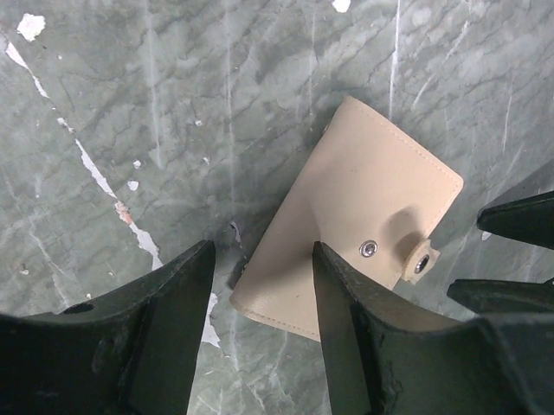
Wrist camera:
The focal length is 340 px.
Relative to the camera, the grey-green marbled tabletop seen at (156, 130) sits at a depth of 13.0 centimetres.
As the crow flies, the spot at pixel (460, 75) to the grey-green marbled tabletop seen at (156, 130) is 14.5 centimetres.
The z-distance from the camera to the spot at pixel (460, 75) is 16.5 centimetres.
The camera's distance to the spot at pixel (538, 207) comes out to 16.9 centimetres.
The vector from the spot at pixel (140, 281) to the spot at pixel (388, 304) has a length of 6.8 centimetres.
The Euclidean distance from the spot at pixel (538, 207) to the spot at pixel (86, 108) measures 20.9 centimetres.
From the viewpoint of this photo, the spot at pixel (502, 174) is 19.6 centimetres away.
Seen from the camera, the spot at pixel (86, 108) lies at a depth of 12.0 centimetres.
